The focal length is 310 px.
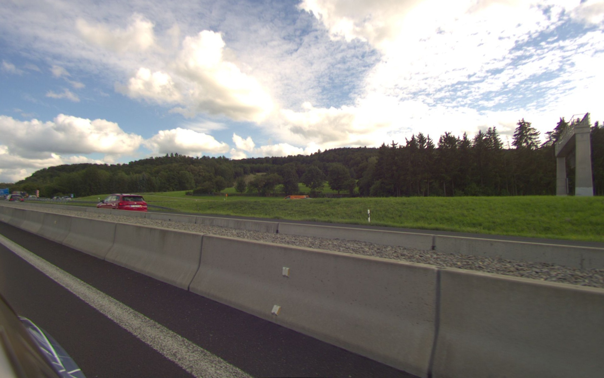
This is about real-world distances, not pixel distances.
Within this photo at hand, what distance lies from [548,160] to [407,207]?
70.9 m

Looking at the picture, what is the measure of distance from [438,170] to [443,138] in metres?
8.43

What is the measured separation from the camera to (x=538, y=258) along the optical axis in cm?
412

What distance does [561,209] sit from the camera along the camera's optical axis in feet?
61.7

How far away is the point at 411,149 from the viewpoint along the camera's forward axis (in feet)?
244

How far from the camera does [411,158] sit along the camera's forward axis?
239 ft

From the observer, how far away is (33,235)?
1154 cm

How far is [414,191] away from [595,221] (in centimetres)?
5968

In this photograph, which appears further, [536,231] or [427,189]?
[427,189]

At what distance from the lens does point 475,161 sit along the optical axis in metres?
74.3

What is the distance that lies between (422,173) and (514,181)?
21147 millimetres

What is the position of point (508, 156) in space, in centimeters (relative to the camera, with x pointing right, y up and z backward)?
(5024, 736, -7461)

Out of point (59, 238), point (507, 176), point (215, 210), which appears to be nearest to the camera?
point (59, 238)

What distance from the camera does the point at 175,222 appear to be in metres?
9.86

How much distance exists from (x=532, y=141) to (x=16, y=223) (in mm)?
89307

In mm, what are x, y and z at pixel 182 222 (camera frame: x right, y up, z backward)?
(-3632, -1069, -9953)

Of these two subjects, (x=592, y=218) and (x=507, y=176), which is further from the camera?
(x=507, y=176)

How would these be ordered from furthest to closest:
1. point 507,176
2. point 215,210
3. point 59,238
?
1. point 507,176
2. point 215,210
3. point 59,238

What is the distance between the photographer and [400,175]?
7800 centimetres

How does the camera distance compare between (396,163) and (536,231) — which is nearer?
(536,231)

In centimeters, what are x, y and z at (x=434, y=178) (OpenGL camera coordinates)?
(3193, 211, -7321)

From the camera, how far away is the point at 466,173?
244 feet

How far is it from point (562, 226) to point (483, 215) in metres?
4.12
